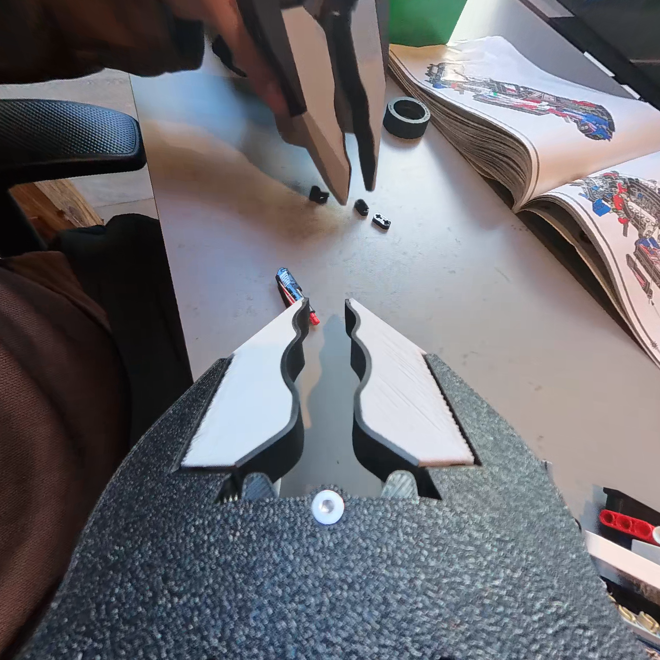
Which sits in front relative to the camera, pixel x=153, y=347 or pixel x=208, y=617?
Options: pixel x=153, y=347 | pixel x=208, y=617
pixel x=208, y=617
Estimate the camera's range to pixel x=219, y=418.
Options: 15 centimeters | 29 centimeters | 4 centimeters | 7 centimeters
7 centimeters
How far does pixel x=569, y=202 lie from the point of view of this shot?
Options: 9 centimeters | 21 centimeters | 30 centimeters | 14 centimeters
21 centimeters
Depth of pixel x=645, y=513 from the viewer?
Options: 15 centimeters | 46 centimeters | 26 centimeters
15 centimeters
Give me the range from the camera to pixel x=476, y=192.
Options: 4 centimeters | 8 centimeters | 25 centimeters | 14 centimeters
25 centimeters
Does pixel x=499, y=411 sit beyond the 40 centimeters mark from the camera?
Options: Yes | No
No
